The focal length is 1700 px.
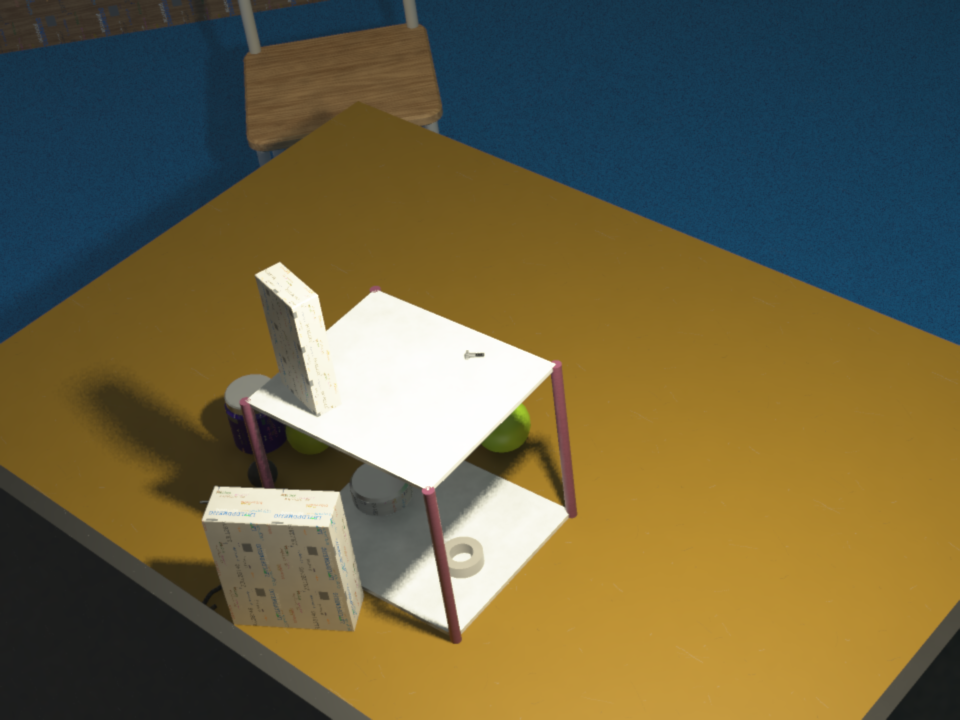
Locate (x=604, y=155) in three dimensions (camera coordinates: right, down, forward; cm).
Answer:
(32.0, -52.6, 436.5)

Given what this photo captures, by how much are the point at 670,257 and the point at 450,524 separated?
0.652 metres

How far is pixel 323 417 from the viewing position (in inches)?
82.93

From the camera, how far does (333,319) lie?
8.810ft

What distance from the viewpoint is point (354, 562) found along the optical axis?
2.191 m

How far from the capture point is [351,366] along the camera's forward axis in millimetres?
2173

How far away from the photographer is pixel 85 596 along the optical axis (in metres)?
1.708

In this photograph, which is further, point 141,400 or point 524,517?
point 141,400

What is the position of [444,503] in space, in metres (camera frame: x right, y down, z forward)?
(-0.049, 0.198, 2.345)

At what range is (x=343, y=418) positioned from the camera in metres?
2.101

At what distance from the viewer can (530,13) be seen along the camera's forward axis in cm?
494.7

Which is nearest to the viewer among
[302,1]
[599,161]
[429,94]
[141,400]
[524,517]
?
[524,517]

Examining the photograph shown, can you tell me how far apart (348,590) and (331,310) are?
25.88 inches

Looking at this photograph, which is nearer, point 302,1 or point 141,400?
point 141,400

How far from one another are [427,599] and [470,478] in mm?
223

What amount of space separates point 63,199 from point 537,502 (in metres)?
2.539

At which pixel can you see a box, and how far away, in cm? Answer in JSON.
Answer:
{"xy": [284, 557], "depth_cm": 212.1}

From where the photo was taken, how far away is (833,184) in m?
4.164
